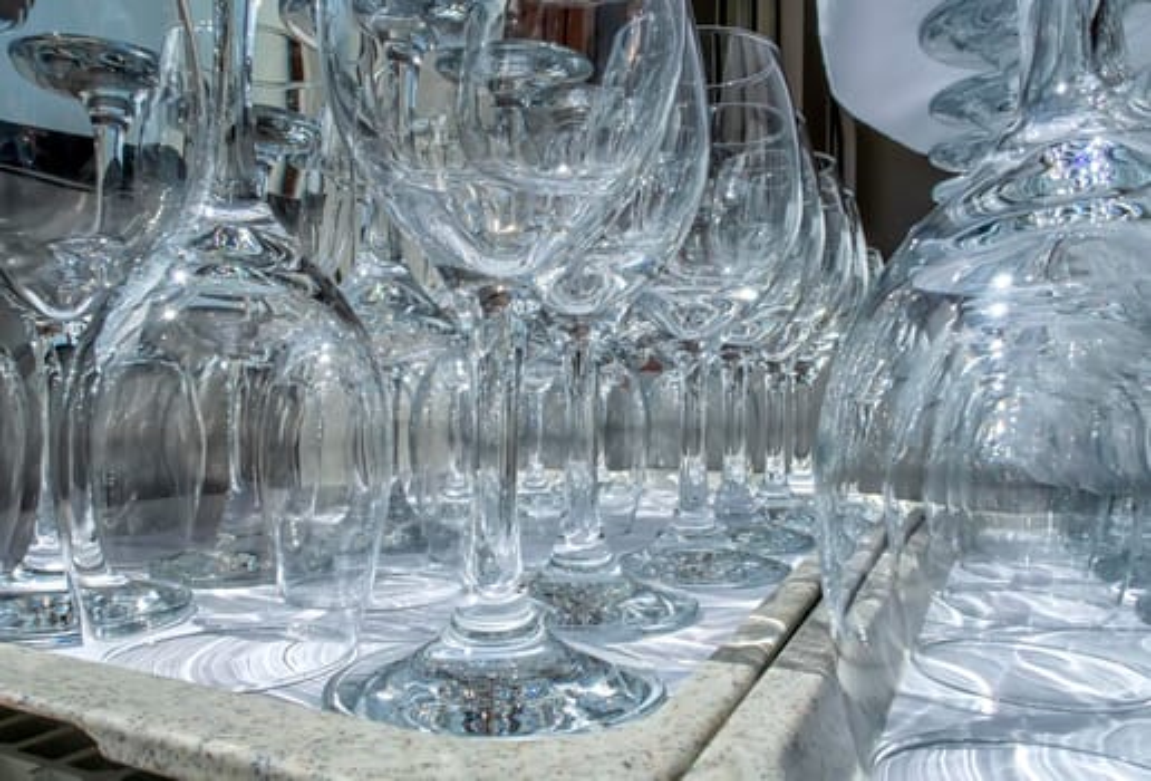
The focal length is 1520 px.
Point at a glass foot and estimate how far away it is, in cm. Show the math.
Position in the image: (496, 686)
Endpoints: (326, 690), (661, 686)
Size in pixels = √((661 − 326)² + (690 − 686)²) = 335 px
True size ≈ 6.8 cm
Distance from the camera = focal length × true size ÷ size in pixels = 1520 × 6.8 ÷ 335 = 30.9 cm
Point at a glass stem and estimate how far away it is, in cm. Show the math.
Position in the image: (494, 476)
Endpoints: (494, 632), (498, 288)
Size in pixels = √((498 − 494)² + (632 − 288)²) = 344 px
True size ≈ 7.3 cm
Distance from the camera = focal length × true size ÷ size in pixels = 1520 × 7.3 ÷ 344 = 32.3 cm
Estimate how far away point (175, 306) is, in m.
0.368
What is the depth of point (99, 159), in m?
0.340
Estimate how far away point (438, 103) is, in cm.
30.2
